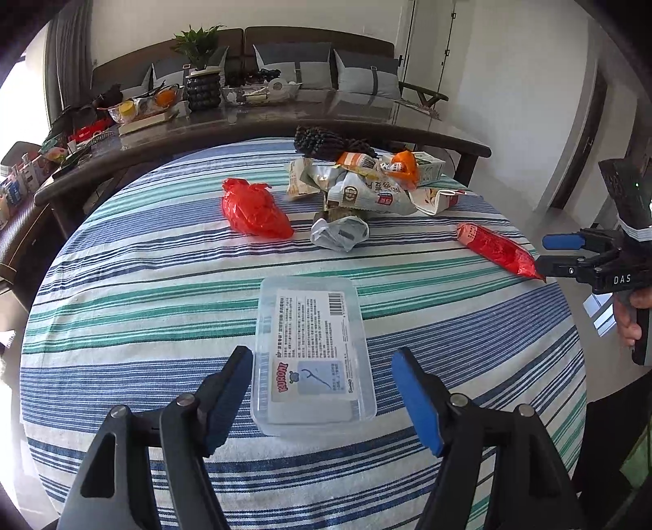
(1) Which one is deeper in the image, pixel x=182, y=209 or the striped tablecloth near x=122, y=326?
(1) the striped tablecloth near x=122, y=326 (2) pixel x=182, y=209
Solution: 2
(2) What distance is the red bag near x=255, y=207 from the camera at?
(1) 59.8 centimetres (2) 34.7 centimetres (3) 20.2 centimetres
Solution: 3
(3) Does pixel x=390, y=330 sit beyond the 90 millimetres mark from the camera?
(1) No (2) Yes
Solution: 2
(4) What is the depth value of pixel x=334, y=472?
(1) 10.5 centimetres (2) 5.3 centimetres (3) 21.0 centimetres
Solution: 1
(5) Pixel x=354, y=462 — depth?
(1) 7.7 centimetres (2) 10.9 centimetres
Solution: 2
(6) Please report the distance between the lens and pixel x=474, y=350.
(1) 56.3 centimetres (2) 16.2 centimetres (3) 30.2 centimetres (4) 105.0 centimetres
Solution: 2
